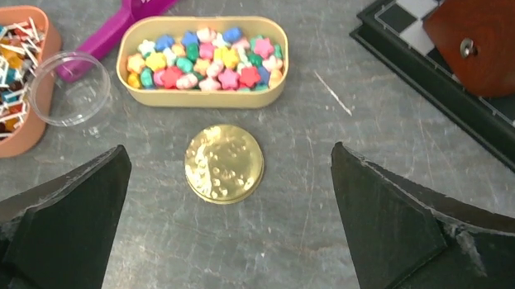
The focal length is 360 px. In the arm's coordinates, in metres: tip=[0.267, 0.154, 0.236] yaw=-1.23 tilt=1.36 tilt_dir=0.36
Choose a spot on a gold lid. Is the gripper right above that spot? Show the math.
Gold lid: at (225, 163)
Where the gripper would land: (245, 235)
Gap right in the image ≈ -0.020 m
Gap up in the image ≈ 0.070 m
Image right, in the arm's axes = (cos(yaw), sin(yaw)) = (cos(-1.23), sin(-1.23)) = (0.334, -0.942)
Image up, in the arm's axes = (-sin(yaw), cos(yaw)) = (0.942, 0.334)
Move = gap right × image right + gap up × image up = -0.020 × (0.334, -0.942) + 0.070 × (0.942, 0.334) = (0.059, 0.042) m
New position = tip + move = (0.267, 0.154) + (0.059, 0.042) = (0.326, 0.196) m
Length of the move = √(0.059² + 0.042²) = 0.072 m
Lined up (within 0.02 m)? 0.072 ≥ 0.02, so no
